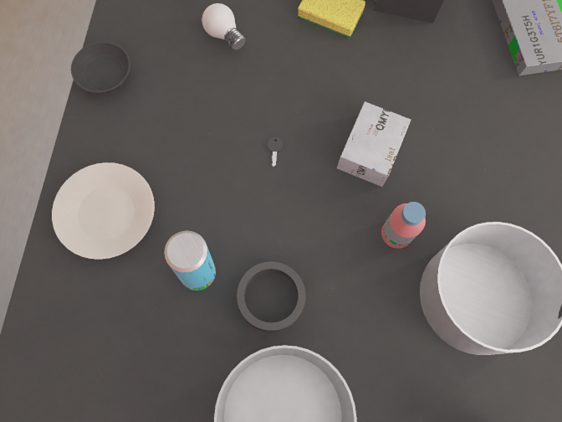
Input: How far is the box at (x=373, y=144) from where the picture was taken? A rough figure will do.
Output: Approximately 32 inches.
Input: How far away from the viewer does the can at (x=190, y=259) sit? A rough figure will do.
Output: Estimated at 26 inches.
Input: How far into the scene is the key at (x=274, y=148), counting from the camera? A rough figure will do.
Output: That's 34 inches.
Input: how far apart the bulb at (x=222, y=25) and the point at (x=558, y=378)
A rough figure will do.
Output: Best guess: 29 inches.
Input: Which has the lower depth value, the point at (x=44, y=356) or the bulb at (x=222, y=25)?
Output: the point at (x=44, y=356)
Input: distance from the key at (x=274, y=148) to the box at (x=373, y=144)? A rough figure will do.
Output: I get 6 inches.
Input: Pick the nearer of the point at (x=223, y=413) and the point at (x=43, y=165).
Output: It's the point at (x=223, y=413).
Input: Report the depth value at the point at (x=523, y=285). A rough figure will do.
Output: About 32 inches.
